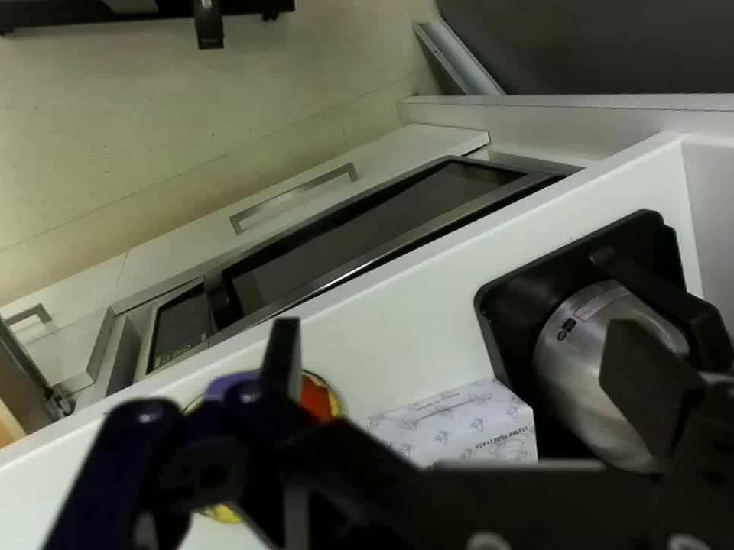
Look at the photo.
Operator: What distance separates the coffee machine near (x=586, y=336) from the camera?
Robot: 549 mm.
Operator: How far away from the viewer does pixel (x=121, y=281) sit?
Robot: Depth: 1001 mm.
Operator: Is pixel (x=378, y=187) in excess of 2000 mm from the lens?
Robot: No.
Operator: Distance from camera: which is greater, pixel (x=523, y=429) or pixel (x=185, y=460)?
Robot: Pixel (x=523, y=429) is further.
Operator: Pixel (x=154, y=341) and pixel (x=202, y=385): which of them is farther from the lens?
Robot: It would be pixel (x=154, y=341).
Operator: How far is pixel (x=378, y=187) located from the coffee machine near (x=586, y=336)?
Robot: Somewhere around 481 mm.
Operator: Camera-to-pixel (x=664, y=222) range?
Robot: Looks like 607 mm.
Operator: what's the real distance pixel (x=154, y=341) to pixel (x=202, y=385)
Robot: Estimated: 251 mm.
